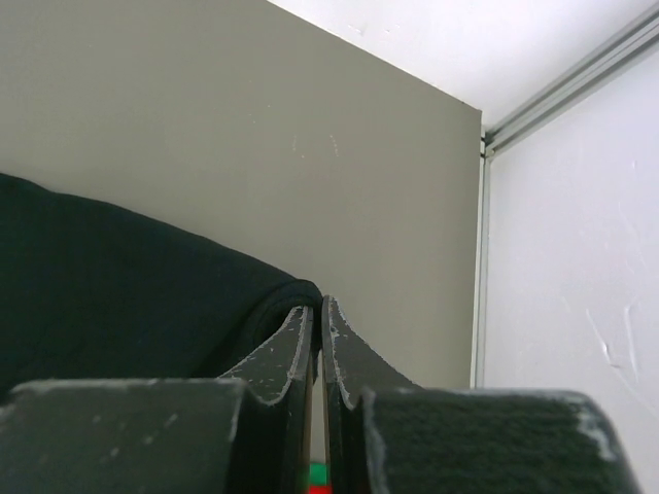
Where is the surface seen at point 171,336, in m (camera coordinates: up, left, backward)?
(-0.060, 0.111, -0.283)

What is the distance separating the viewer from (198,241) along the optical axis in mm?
304

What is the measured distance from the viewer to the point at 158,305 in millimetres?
287

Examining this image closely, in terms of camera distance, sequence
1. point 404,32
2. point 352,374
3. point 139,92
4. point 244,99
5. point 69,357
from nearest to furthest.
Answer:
point 352,374, point 69,357, point 139,92, point 244,99, point 404,32

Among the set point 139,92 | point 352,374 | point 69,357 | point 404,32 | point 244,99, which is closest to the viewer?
point 352,374

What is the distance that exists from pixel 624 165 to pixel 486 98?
0.698ft

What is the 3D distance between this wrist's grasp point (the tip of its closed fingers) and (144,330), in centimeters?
18.6

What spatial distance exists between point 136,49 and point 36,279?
255 millimetres

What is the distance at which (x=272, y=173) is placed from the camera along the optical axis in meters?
0.419

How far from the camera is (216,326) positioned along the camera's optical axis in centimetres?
29.0

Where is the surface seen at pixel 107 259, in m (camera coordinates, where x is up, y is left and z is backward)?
(-0.007, 0.159, -0.287)

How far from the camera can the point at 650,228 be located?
37.5cm

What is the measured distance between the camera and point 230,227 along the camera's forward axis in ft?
1.256

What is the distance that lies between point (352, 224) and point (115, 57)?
28.7 centimetres

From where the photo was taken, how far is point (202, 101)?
16.18 inches

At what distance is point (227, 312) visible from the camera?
0.293 meters

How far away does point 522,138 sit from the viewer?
22.68 inches

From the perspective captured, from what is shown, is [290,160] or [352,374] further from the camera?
[290,160]

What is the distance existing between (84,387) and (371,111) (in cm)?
50.6

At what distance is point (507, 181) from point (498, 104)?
0.362 ft

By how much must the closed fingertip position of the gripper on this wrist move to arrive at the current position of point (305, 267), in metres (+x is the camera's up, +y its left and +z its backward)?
(0.004, 0.020, -0.253)

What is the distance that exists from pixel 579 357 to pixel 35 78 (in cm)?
57.4

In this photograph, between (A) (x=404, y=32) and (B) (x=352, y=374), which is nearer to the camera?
(B) (x=352, y=374)

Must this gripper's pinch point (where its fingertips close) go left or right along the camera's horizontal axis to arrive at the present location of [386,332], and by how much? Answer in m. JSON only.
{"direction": "right", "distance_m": 0.063}

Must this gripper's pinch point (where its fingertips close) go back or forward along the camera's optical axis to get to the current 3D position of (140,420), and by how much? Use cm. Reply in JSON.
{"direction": "back", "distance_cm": 11.8}

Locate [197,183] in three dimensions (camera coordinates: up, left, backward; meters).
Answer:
(0.064, 0.126, -0.383)

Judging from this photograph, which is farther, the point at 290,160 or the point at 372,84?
the point at 372,84
